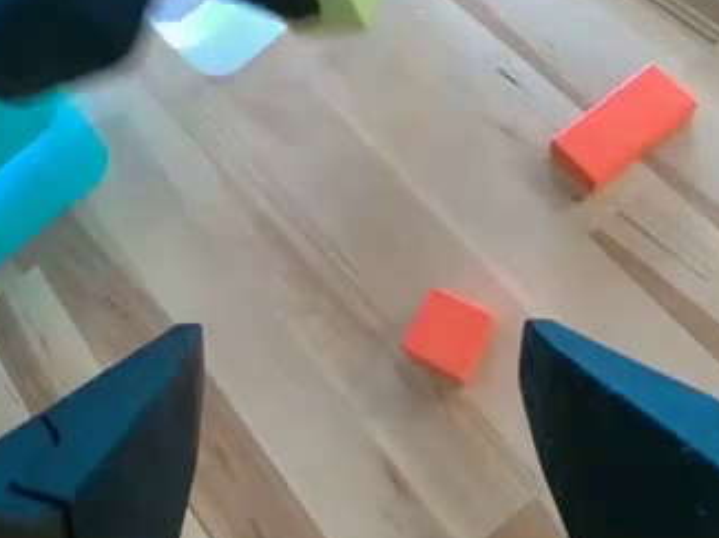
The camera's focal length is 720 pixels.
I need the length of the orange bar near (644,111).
The real-world length of the orange bar near (644,111) comes to approximately 65 mm.

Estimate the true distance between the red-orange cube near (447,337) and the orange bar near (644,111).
The vector from the red-orange cube near (447,337) to the orange bar near (644,111) has a length of 142 mm.

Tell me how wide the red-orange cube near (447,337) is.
The breadth of the red-orange cube near (447,337) is about 31 mm.

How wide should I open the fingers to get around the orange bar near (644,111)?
The width of the orange bar near (644,111) is 32 mm.

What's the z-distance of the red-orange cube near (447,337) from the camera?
The camera is separated from the red-orange cube near (447,337) by 305 mm.

